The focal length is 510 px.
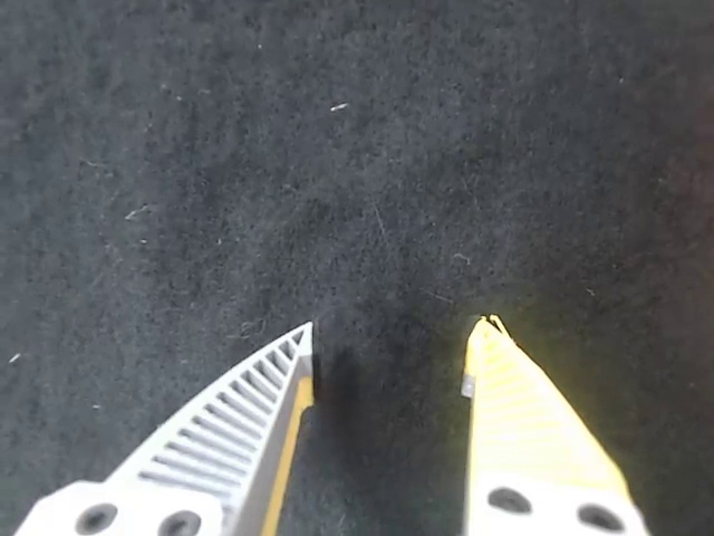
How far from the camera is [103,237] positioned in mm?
141

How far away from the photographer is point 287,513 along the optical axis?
13.5cm

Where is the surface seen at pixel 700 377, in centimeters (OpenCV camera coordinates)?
(9.0, 2.9, 12.9)

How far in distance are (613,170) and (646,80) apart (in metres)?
0.03

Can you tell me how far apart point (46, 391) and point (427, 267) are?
0.11 meters

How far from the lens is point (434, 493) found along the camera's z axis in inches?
5.22

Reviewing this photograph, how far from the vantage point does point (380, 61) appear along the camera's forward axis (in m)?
0.14

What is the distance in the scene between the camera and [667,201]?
0.13 m

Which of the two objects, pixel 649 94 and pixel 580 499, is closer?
pixel 580 499

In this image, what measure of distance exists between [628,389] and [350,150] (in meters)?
0.10

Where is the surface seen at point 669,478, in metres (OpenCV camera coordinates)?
(0.082, 0.055, 0.129)

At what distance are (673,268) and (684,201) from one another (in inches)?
0.69

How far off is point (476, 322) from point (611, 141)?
0.06 m

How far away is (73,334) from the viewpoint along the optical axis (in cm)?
14.1

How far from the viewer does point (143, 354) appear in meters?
0.14

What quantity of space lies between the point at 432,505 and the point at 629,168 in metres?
0.10

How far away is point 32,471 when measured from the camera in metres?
0.14

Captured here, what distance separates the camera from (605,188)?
132mm

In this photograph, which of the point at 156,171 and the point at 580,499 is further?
the point at 156,171

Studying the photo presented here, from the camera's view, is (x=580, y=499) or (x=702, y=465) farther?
(x=702, y=465)

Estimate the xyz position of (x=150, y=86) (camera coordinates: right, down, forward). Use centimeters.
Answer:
(-5.4, -4.9, 14.2)
